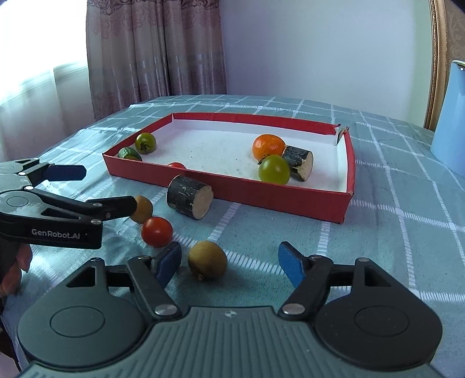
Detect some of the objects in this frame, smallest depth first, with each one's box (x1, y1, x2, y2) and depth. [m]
1. brown round fruit: [188, 240, 228, 281]; 0.141 m
2. red cherry tomato: [141, 217, 173, 247]; 0.171 m
3. black bark wood piece: [166, 175, 213, 220]; 0.189 m
4. brown round fruit: [130, 195, 153, 224]; 0.196 m
5. green tomato: [258, 155, 290, 185]; 0.223 m
6. black bark wood piece: [282, 146, 314, 182]; 0.229 m
7. orange tomato: [252, 134, 285, 161]; 0.267 m
8. green tomato: [135, 133, 156, 154]; 0.319 m
9. red white box: [103, 113, 355, 223]; 0.322 m
10. patterned curtain: [86, 0, 226, 120]; 0.805 m

